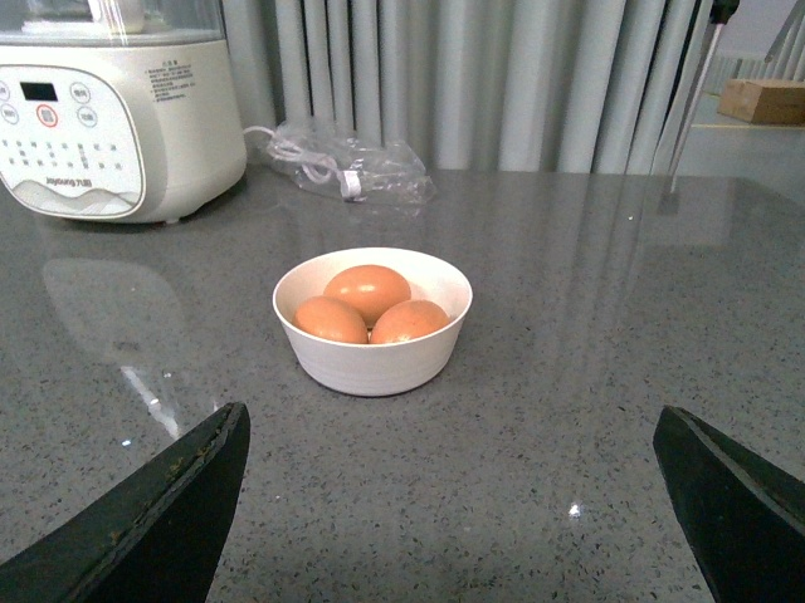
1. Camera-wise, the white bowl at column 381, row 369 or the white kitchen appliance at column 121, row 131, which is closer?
the white bowl
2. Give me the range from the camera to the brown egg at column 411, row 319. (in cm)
approximately 28.3 centimetres
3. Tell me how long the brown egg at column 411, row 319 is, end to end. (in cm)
approximately 4.4 centimetres
